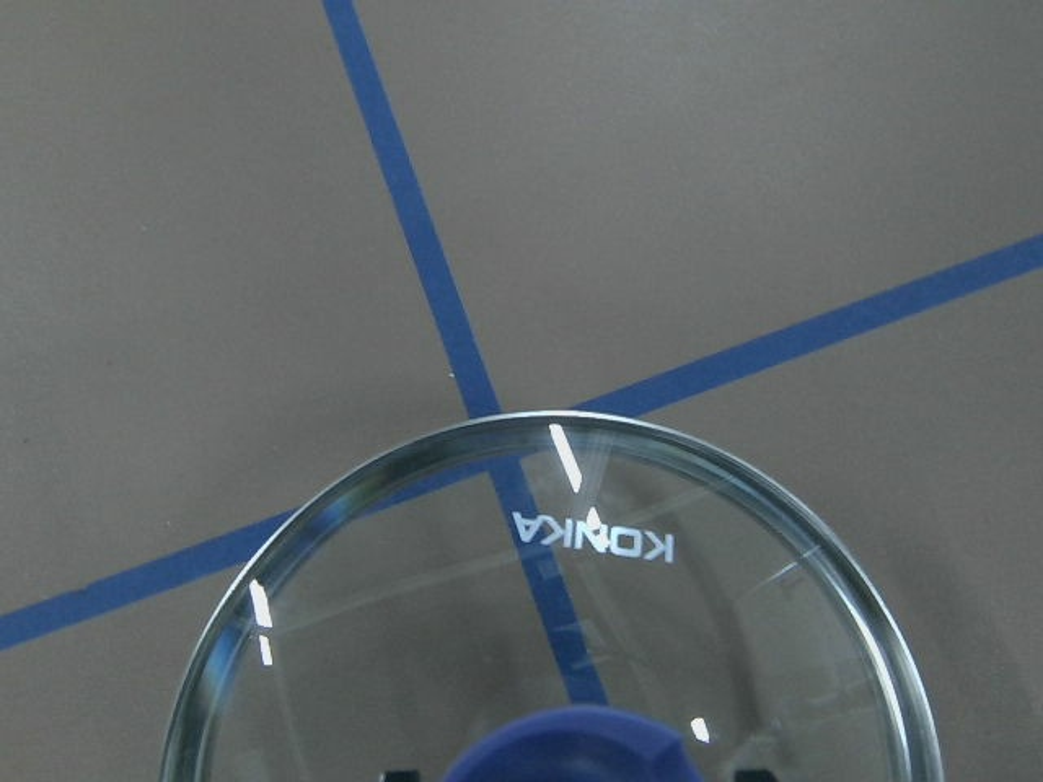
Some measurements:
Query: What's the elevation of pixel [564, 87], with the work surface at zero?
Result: 0.0 cm
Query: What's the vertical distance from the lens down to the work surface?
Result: 23.3 cm
